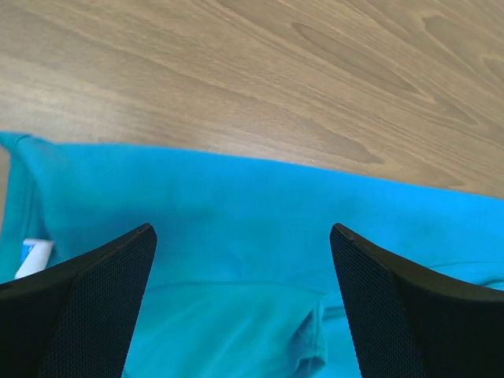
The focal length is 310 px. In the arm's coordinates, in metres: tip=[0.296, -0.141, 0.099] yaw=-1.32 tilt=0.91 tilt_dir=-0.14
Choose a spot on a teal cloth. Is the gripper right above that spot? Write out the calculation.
Teal cloth: pixel (242, 299)
Spot straight below the gripper: (196, 213)
Gap right in the image: about 0.035 m
Gap up in the image: about -0.069 m
Image right, in the arm's axes = (cos(yaw), sin(yaw)) = (cos(-1.32), sin(-1.32)) = (0.248, -0.969)
Image up, in the arm's axes = (-sin(yaw), cos(yaw)) = (0.969, 0.248)
Move = gap right * image right + gap up * image up = 0.035 * (0.248, -0.969) + (-0.069) * (0.969, 0.248) = (-0.058, -0.051) m
Target = tip + move = (0.296, -0.141) + (-0.058, -0.051) = (0.238, -0.192) m
Distance to move = sqrt((-0.058)^2 + (-0.051)^2) = 0.077 m
Lined up (within 0.02 m)? 0.077 >= 0.02, so no
